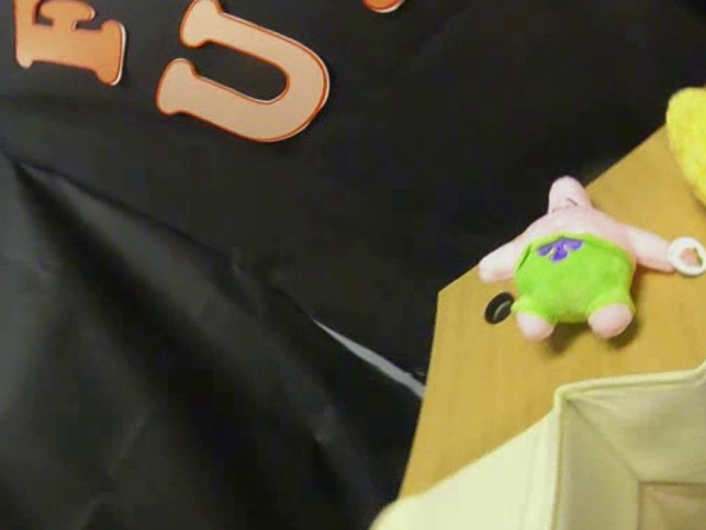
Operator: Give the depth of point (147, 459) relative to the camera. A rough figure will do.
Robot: It's about 0.66 meters away.
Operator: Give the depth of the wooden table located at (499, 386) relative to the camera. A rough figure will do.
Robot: It's about 0.58 meters away.
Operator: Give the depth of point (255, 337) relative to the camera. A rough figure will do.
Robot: It's about 0.90 meters away.
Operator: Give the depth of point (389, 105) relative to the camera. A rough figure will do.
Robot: It's about 0.72 meters away.
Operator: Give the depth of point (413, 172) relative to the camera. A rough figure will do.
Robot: It's about 0.80 meters away.
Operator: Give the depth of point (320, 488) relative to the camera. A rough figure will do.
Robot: It's about 0.84 meters away.
